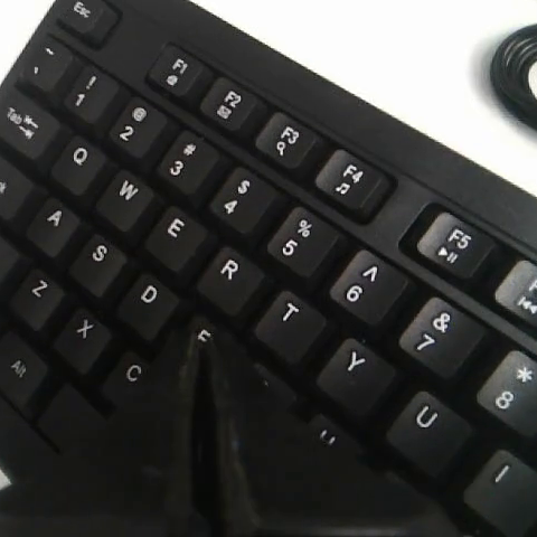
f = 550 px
> Which side would I find the keyboard @ [159, 178] on relative to my fingers, left or right?
Left.
> wrist cam says up or down from the gripper's centerline for the keyboard @ [159, 178]?
Up.
> Find the distance between the keyboard @ [159, 178] and the camera. Give it in cm.
Roughly 15 cm.
